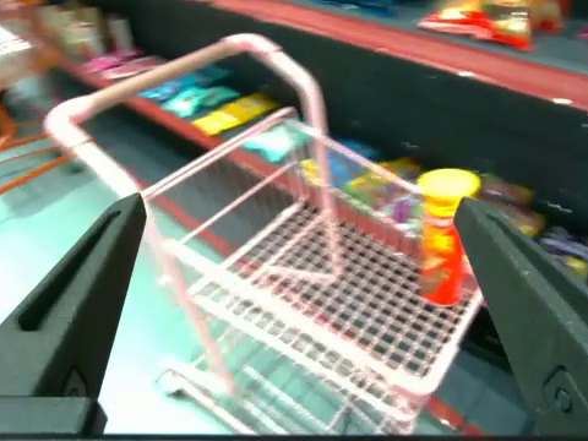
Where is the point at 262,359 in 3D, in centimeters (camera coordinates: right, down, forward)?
(-8.8, 39.8, 112.2)

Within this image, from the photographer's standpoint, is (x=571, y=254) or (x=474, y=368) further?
(x=474, y=368)

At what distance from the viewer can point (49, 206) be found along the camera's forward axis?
1.60 meters

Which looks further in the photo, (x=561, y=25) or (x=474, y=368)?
(x=474, y=368)

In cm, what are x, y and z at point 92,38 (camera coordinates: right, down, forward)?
(-75.8, -68.6, 145.5)

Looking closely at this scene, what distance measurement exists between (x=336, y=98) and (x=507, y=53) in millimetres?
608

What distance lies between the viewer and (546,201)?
3.055 ft

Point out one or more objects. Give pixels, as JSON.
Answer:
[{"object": "cart", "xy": [298, 282]}]

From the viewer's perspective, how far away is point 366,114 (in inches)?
43.65

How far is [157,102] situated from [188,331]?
722mm

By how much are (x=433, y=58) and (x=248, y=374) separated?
895mm

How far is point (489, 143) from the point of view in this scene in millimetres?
946

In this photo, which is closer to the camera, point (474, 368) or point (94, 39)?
point (474, 368)

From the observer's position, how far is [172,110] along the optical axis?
119.6 cm

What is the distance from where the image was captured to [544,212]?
0.95m

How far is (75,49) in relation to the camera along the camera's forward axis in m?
1.52

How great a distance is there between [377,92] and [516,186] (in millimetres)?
409

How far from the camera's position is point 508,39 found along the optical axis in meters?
0.59
